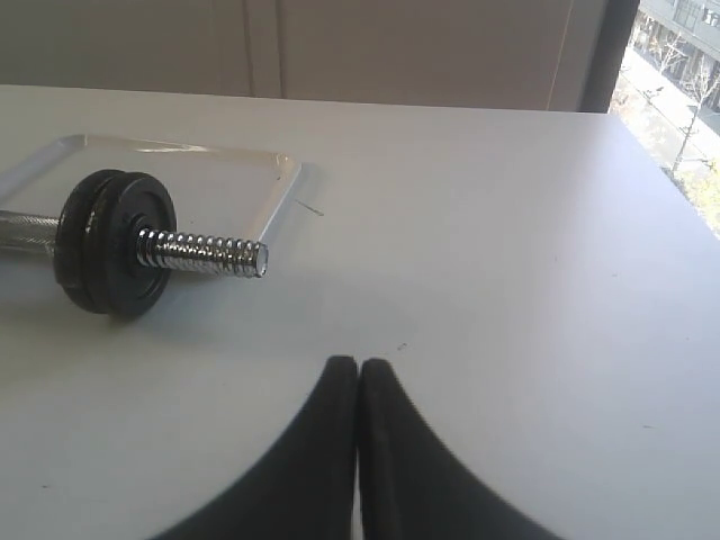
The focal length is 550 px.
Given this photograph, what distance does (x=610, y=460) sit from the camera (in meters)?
0.303

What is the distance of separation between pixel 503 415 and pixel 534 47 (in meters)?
0.652

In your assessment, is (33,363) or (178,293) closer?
(33,363)

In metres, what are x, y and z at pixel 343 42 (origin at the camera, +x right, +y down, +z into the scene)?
(-0.021, -0.295, 0.815)

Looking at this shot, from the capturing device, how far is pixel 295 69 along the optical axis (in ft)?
2.755

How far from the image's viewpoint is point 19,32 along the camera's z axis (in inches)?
32.30

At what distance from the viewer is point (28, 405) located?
33.4cm

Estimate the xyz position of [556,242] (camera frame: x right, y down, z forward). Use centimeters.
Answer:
(17.0, -0.1, 47.7)

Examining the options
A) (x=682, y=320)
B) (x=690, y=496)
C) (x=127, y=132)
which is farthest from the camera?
(x=127, y=132)

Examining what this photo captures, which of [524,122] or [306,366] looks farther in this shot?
[524,122]

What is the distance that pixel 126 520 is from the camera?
0.276m

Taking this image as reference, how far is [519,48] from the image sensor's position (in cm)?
82.1

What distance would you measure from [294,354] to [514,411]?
14.2cm

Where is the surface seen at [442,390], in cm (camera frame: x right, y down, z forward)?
(5.2, 9.1, 34.2)

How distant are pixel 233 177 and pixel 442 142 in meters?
0.245

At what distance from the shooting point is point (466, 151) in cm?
62.9

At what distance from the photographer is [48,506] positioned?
281 millimetres

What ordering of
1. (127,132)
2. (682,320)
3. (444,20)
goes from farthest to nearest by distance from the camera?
(444,20) → (127,132) → (682,320)

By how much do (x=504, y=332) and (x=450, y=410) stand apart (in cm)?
8.1

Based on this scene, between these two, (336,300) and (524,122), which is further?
(524,122)

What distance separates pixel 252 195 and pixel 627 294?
34.1 cm

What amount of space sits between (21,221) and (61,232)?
0.089 metres

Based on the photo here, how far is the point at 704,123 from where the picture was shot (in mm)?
1559
